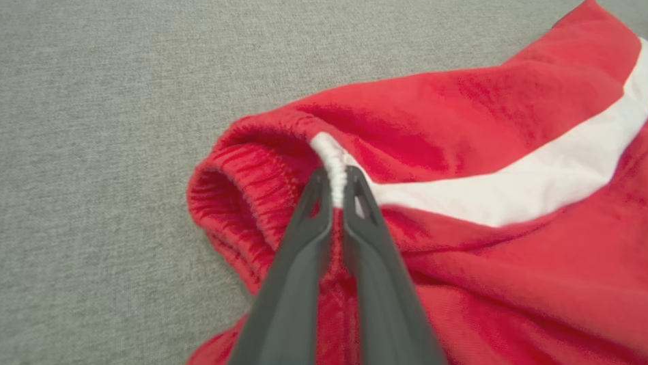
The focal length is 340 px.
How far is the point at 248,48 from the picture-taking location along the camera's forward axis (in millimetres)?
181

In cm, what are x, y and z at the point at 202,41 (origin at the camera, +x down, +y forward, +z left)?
(-7.8, 18.0, 6.7)

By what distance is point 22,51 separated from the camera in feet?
0.53

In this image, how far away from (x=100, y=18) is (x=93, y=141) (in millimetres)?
94

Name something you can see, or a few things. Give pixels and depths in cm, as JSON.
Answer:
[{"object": "garment", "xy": [504, 128], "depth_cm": 15.2}]

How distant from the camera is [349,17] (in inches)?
8.24

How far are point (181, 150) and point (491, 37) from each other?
0.679 ft

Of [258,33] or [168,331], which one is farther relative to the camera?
[258,33]

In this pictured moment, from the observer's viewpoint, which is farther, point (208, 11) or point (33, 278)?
point (208, 11)

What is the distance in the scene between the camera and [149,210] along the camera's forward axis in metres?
0.12

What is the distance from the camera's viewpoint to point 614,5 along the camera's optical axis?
284 mm

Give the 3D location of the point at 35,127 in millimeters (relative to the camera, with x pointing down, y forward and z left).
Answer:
(-23, 138, 122)

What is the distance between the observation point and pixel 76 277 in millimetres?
110

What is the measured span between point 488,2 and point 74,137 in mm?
282

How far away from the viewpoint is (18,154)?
0.13 meters

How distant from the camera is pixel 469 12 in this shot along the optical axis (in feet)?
0.76

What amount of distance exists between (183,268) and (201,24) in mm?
143
